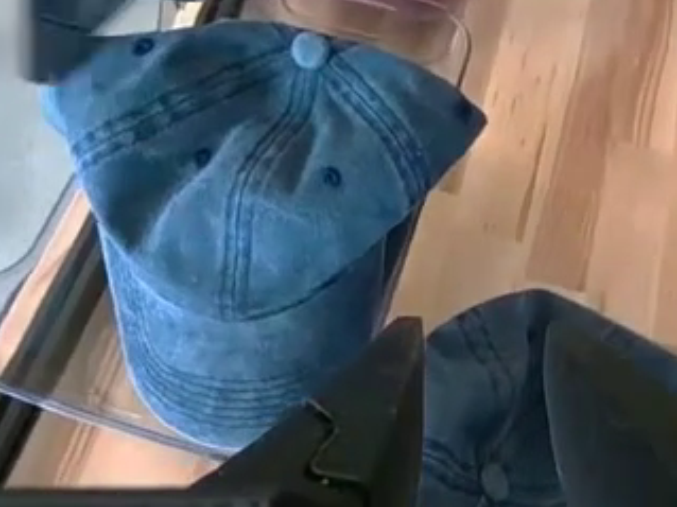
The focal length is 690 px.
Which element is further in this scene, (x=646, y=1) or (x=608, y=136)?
(x=646, y=1)

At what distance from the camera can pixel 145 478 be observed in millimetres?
378

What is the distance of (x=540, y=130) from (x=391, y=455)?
0.43 meters

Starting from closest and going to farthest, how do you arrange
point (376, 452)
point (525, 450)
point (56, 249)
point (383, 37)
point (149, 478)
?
point (376, 452) < point (525, 450) < point (149, 478) < point (56, 249) < point (383, 37)

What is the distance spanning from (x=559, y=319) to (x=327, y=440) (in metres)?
0.29

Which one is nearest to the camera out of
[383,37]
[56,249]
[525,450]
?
[525,450]

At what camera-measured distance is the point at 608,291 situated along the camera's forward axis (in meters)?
0.41

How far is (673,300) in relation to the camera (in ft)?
1.32

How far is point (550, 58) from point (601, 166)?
0.317ft

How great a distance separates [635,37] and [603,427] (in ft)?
1.62

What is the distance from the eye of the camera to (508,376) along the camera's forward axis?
1.045 feet

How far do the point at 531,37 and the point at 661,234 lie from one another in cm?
17.9

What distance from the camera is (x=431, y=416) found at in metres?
0.30

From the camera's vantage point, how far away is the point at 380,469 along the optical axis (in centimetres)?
6.4

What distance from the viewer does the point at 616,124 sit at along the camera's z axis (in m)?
0.46

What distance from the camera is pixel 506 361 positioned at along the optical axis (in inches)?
12.80

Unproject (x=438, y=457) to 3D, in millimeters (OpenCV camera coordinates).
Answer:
(43, 87, 291)

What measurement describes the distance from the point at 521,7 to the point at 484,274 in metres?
0.23

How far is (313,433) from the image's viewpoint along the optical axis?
7.0 cm

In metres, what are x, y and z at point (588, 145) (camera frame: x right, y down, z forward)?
(0.173, -0.074, 0.453)

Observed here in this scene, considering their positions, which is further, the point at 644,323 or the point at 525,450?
the point at 644,323

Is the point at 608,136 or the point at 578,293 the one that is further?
the point at 608,136

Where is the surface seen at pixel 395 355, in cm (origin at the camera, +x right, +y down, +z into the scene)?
(0.8, 1.3, 9.0)
